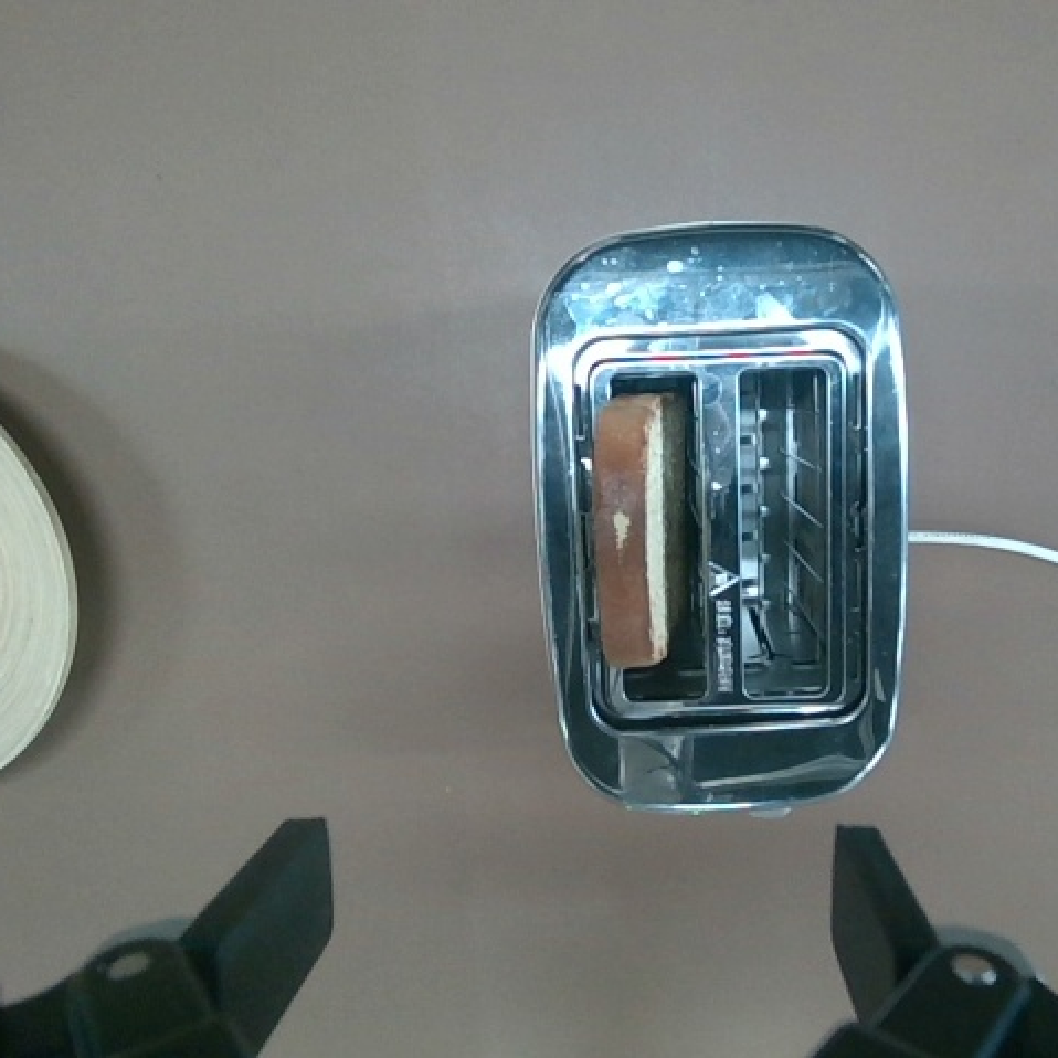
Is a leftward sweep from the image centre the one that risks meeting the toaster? no
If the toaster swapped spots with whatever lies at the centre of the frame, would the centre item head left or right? right
